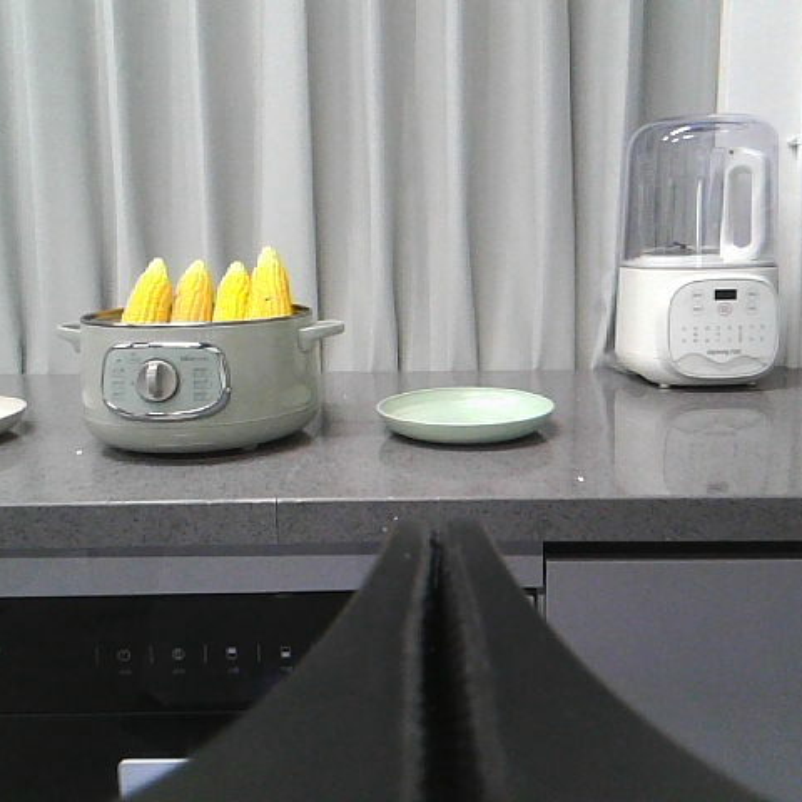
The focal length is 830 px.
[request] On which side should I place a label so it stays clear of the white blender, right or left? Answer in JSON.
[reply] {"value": "left"}
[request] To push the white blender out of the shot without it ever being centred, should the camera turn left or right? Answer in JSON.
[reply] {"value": "left"}
